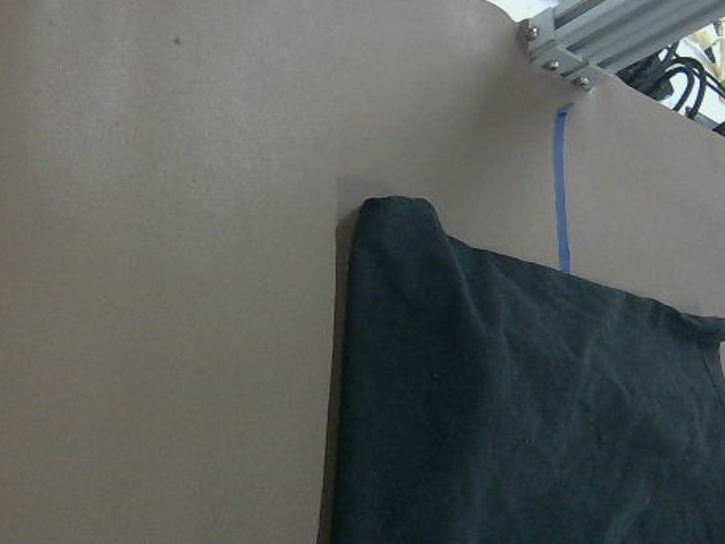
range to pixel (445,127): 0.452 m
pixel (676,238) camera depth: 0.582 m
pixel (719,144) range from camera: 0.661 m
